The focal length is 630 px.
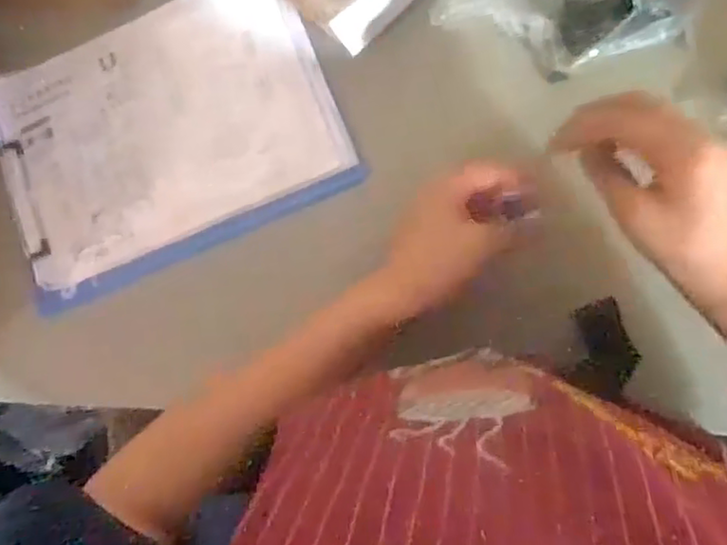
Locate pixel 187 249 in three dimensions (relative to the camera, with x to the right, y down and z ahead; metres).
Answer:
(-0.159, -0.022, 0.548)

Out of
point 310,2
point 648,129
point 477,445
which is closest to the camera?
point 477,445

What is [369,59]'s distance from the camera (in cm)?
53.4

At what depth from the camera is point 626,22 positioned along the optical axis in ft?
1.614

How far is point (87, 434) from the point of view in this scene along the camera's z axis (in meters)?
0.635

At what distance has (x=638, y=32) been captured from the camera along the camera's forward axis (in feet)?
1.619

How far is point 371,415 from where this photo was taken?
33.2 centimetres

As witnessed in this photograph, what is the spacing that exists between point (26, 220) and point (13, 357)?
137 mm

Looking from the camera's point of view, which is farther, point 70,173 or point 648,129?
point 70,173

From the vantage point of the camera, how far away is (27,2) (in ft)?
1.862

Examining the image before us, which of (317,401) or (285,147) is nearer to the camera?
(317,401)

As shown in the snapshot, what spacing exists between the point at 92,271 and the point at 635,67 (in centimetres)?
48.4

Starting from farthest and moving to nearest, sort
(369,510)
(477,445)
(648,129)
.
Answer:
1. (648,129)
2. (477,445)
3. (369,510)

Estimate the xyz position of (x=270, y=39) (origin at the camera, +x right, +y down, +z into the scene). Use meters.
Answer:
(-0.084, -0.208, 0.533)

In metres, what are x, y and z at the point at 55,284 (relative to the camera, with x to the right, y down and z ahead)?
(-0.272, 0.009, 0.538)

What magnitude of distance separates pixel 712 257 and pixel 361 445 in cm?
22.0

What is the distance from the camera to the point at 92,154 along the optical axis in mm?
546

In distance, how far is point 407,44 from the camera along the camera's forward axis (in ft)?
1.738

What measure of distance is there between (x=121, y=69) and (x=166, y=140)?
0.082 metres

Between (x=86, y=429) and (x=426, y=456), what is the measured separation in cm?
46.7

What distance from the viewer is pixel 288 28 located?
20.99 inches

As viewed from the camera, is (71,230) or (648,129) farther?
(71,230)

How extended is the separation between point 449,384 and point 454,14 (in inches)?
12.25
